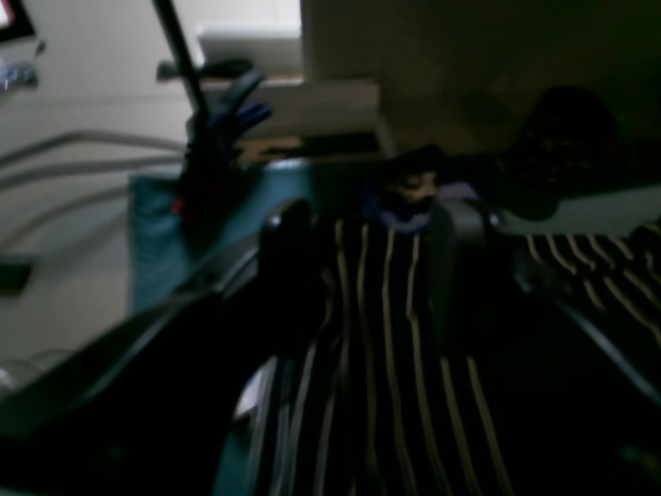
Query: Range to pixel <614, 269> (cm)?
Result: ~34.9 centimeters.
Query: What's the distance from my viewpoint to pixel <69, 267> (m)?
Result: ~0.386 meters.
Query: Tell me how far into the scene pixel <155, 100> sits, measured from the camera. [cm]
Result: ~49.4 centimeters.
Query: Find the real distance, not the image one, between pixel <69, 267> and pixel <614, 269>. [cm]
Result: ~53.7 centimeters.
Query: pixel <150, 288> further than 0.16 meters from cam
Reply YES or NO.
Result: YES.
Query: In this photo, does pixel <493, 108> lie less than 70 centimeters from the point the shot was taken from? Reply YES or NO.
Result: YES.
